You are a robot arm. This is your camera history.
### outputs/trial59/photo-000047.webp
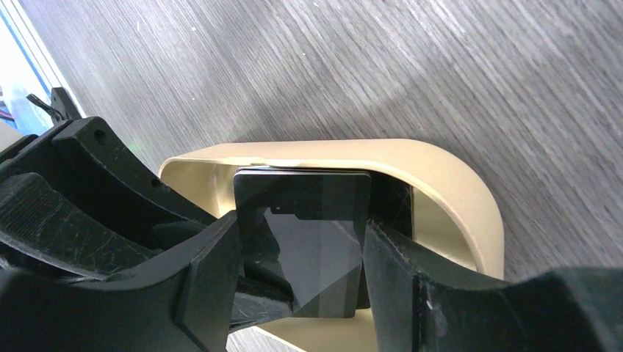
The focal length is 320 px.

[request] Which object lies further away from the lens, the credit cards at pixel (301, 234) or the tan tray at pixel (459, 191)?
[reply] The credit cards.
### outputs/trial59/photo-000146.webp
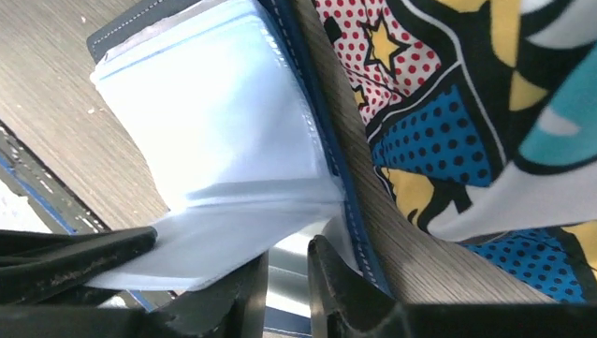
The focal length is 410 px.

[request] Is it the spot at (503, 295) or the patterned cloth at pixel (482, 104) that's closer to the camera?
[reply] The patterned cloth at pixel (482, 104).
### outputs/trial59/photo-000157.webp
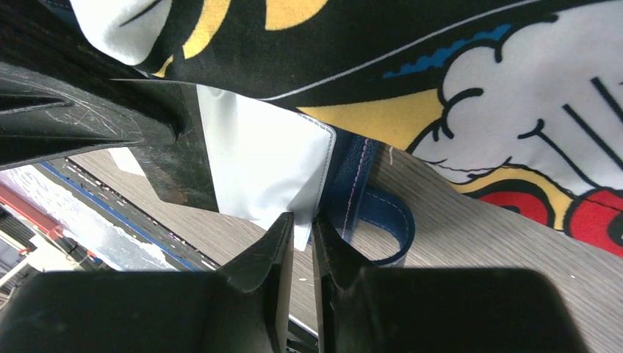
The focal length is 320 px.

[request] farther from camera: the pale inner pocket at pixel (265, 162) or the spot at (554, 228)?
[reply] The pale inner pocket at pixel (265, 162).
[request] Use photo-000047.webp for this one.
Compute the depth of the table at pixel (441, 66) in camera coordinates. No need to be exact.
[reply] 12 cm.
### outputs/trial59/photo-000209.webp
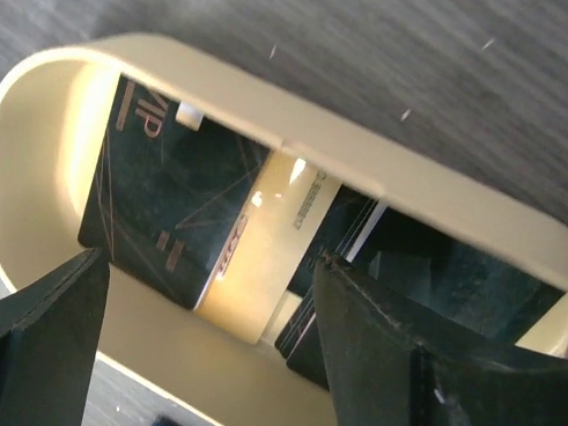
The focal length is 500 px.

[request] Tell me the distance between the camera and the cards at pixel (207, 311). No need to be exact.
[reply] 19 cm.
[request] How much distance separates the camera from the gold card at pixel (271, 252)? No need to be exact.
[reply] 17 cm.
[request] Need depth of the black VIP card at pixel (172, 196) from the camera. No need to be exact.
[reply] 17 cm.
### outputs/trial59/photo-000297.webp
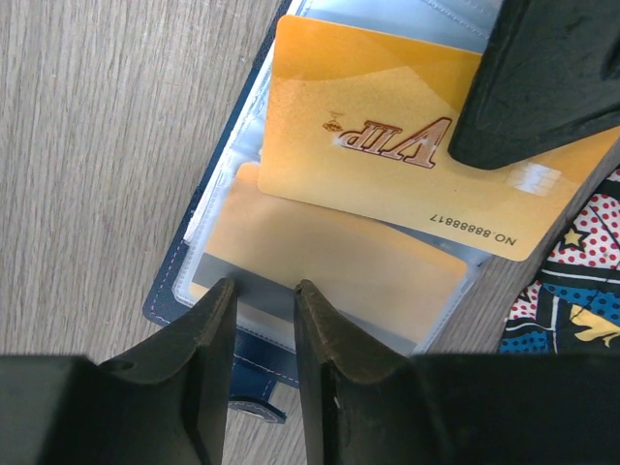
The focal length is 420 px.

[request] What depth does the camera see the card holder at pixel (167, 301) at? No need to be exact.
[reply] 16 cm.
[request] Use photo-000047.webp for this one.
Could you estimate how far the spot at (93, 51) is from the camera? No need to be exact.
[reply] 30 cm.
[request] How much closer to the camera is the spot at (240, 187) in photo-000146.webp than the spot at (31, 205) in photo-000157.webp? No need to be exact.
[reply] 50 cm.
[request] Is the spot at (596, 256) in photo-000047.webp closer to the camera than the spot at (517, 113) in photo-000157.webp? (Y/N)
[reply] N.
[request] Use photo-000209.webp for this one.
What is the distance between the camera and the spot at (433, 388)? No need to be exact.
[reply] 7 cm.
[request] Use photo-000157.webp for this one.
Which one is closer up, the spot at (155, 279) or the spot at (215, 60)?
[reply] The spot at (155, 279).
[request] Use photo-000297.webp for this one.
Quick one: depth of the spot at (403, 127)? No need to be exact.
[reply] 12 cm.
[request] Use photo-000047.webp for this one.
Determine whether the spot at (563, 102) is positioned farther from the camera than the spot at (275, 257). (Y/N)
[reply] N.
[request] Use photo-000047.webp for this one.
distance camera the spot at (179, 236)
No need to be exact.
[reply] 15 cm.
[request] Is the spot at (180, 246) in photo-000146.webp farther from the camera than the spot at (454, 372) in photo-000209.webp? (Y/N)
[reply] Y.
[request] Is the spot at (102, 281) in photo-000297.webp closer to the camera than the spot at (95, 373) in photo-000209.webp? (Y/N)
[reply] Y.
